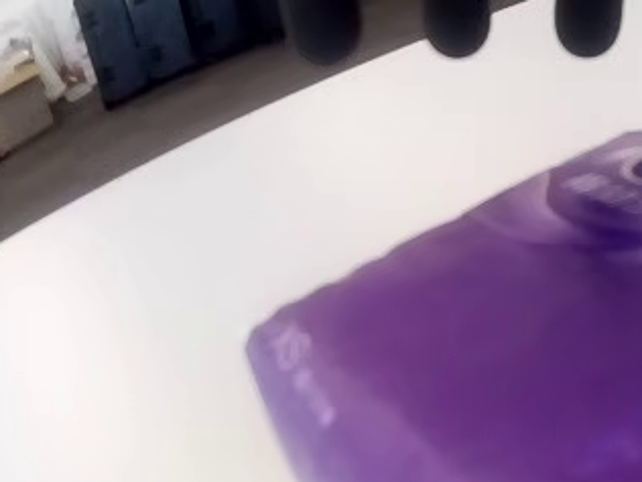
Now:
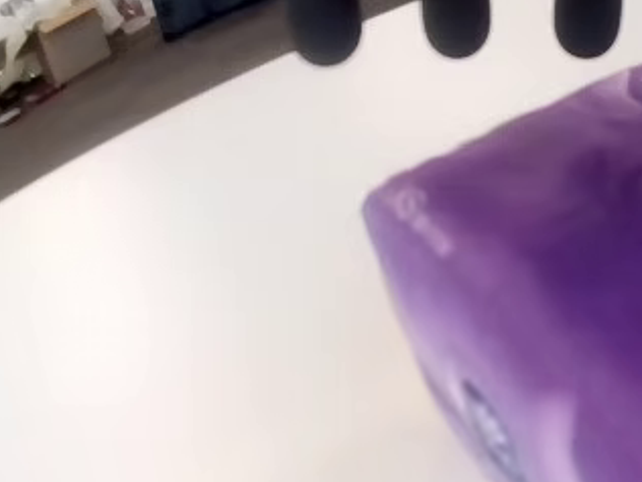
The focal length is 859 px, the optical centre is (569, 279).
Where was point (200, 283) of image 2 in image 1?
[112, 394]
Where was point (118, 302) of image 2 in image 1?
[33, 411]
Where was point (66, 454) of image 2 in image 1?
out of view
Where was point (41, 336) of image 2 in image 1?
out of view
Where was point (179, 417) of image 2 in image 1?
out of view
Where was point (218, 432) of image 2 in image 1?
out of view
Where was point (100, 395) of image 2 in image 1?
out of view
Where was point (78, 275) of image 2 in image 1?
out of view
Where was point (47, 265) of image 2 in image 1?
out of view
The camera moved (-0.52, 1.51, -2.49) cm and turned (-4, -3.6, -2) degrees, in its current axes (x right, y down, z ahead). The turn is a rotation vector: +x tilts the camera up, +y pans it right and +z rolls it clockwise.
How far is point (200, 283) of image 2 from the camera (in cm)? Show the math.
Same point in image 1: (112, 394)
Lens distortion: too large to triangulate
Estimated depth ≈ 30.7 cm
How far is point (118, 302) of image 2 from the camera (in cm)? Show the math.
Same point in image 1: (33, 411)
Lens distortion: too large to triangulate
Estimated depth ≈ 31.2 cm
